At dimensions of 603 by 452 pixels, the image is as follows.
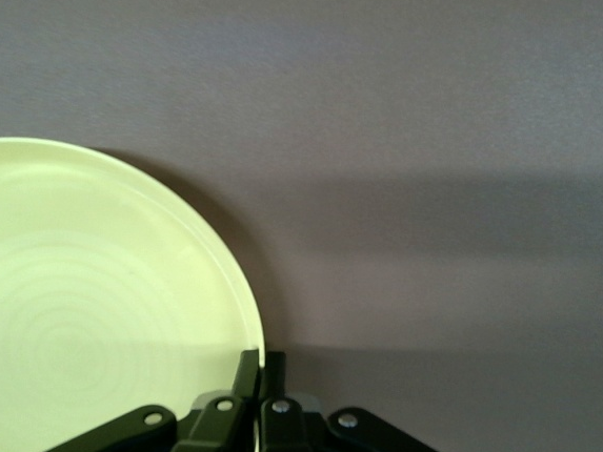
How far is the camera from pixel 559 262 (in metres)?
0.151

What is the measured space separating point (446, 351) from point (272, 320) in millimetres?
70

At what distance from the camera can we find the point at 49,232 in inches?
6.08

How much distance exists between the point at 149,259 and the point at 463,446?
14.7cm

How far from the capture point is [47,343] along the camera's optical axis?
162mm

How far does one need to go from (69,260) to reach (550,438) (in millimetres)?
203

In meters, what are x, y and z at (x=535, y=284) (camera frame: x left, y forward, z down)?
(-0.087, 0.153, 0.022)

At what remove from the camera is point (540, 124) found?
0.472ft

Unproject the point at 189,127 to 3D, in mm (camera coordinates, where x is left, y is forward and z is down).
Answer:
(42, 152, -37)

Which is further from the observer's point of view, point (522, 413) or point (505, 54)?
point (522, 413)

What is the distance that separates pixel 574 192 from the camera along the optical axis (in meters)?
0.147

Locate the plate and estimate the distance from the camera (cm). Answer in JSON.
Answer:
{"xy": [81, 324], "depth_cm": 16.1}

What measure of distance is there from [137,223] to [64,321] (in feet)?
0.170

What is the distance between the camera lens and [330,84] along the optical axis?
0.146 m

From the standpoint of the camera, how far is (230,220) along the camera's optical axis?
15.6 cm

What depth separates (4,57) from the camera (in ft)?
0.498
